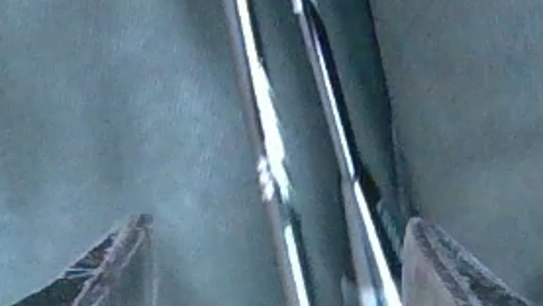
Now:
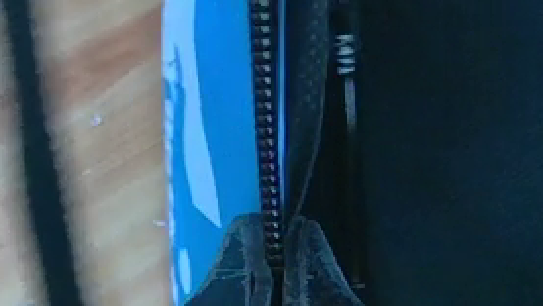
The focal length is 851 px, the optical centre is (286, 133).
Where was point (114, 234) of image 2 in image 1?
out of view
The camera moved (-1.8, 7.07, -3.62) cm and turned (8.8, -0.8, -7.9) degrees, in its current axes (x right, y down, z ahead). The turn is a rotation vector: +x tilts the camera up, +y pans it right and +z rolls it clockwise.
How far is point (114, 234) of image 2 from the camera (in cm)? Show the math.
In image 1: out of view, so can't triangulate
Depth ≈ 27.9 cm
